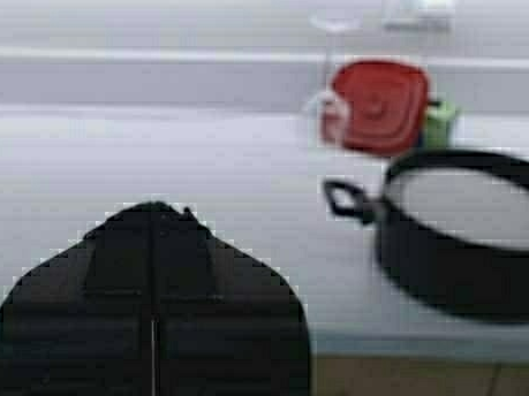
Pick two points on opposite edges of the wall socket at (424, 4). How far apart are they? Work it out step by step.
True span: about 11.0 cm
Opposite edges: (387, 3), (457, 5)
Apparent span = sqrt((457 - 387)^2 + (5 - 3)^2) = 70 px
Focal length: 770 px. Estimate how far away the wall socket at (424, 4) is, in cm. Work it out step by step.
Depth = focal length * true span / apparent span = 770 * 11.0 / 70 = 121.0 cm
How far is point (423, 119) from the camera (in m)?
1.142
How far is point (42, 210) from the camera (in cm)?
98.2
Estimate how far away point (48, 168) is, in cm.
108.1
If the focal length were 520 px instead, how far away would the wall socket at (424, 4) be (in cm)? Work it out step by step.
Depth = focal length * true span / apparent span = 520 * 11.0 / 70 = 81.7 cm
